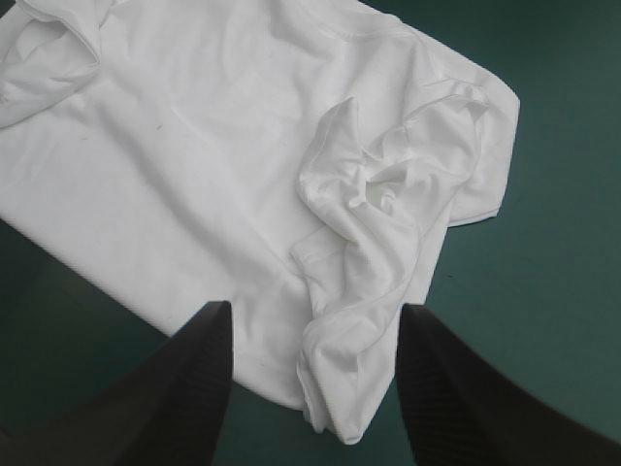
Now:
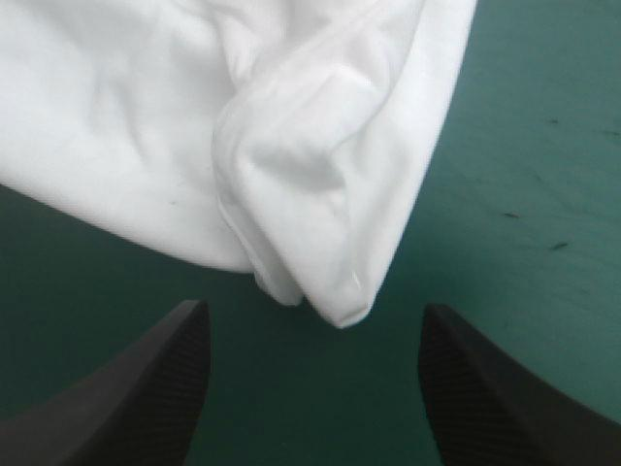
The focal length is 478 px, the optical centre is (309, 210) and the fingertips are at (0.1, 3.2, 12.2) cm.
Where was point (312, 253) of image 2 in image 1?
[338, 401]
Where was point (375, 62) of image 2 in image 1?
[379, 320]
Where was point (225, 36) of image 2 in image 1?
[311, 291]
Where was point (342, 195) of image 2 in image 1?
[355, 376]
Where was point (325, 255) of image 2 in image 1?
[344, 403]
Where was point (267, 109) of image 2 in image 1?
[331, 330]
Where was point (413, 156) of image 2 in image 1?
[389, 364]
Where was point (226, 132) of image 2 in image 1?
[310, 336]
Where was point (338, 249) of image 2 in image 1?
[350, 402]
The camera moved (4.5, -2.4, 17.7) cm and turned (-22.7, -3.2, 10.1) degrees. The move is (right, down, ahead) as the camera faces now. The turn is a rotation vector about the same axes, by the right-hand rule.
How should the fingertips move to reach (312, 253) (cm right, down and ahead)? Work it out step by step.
Same point in image 1: (338, 401)
Lens distortion: small
Corrected for the turn = (338, 401) rotated by (22.7, 3.2, -10.1) degrees = (377, 194)
Disparity in x = 377 - 312 = 65 px
Pixels from centre = 377 - 309 = 68 px
Depth = (focal length × move right - pixels from centre × move ahead) / disparity = (478 × 4.5 - 68 × 17.7) / 65 = (2151 - 1203.6) / 65 = 947.4 / 65 = 14.6 cm
Right of the camera = (x - centre x) × depth / focal length = (312 - 309) × 14.6 / 478 = 0.1 cm
Down from the camera = (y - centre y) × depth / focal length = (253 - 210) × 14.6 / 478 = 1.3 cm
From the fingertips = (right, down, depth) - fingertips = (0.1, 1.3, 14.6) - (0.1, 3.2, 12.2) = (0.0, -1.9, 2.4) cm
Between the fingers? no
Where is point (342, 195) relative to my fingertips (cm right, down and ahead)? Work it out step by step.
Same point in image 1: (355, 376)
Lens distortion: small
Corrected for the turn = (355, 376) rotated by (22.7, 3.2, -10.1) degrees = (390, 169)
Disparity in x = 390 - 342 = 48 px
Pixels from centre = 390 - 309 = 81 px
Depth = (focal length × move right - pixels from centre × move ahead) / disparity = (478 × 4.5 - 81 × 17.7) / 48 = (2151 - 1433.7) / 48 = 717.3 / 48 = 14.9 cm
Right of the camera = (x - centre x) × depth / focal length = (342 - 309) × 14.9 / 478 = 1.0 cm
Down from the camera = (y - centre y) × depth / focal length = (195 - 210) × 14.9 / 478 = -0.5 cm
From the fingertips = (right, down, depth) - fingertips = (1.0, -0.5, 14.9) - (0.1, 3.2, 12.2) = (0.9, -3.7, 2.7) cm
Between the fingers? no
